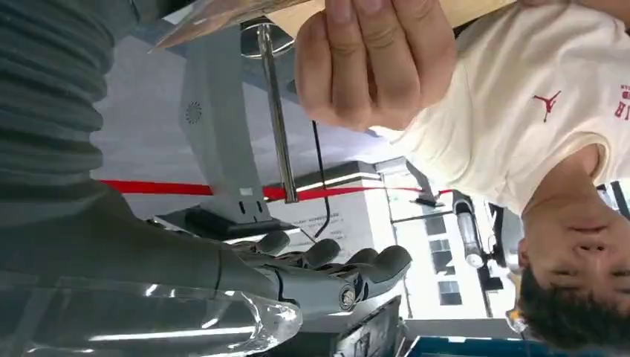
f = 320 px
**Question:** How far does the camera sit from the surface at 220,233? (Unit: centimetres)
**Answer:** 106.8 centimetres from the camera.

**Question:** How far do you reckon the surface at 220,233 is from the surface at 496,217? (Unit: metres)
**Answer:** Around 1.349 metres.

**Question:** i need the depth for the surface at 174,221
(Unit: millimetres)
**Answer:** I'd estimate 1113 millimetres.

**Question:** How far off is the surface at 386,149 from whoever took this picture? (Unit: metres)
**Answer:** Maybe 5.093 metres.

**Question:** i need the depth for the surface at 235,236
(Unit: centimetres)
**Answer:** The depth is 107.3 centimetres.

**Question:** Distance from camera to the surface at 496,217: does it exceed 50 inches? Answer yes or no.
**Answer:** yes

